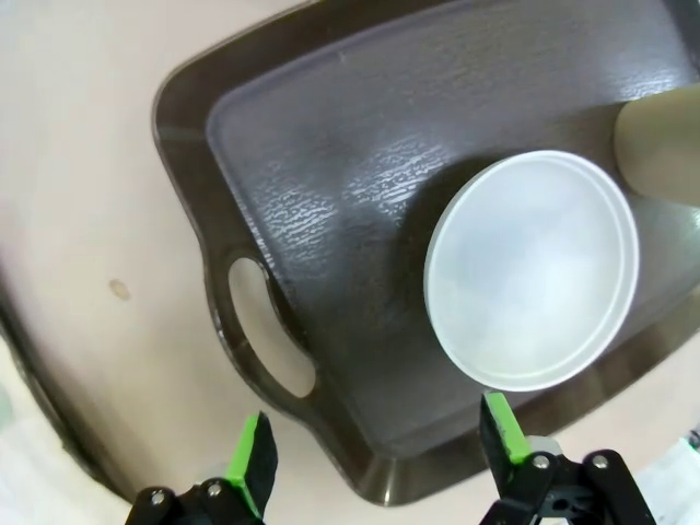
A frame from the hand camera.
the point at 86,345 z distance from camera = 0.199 m
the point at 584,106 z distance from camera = 0.216 m
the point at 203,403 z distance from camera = 0.220 m
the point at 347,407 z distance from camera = 0.236 m
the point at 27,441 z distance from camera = 0.189 m
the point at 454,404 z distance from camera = 0.249 m
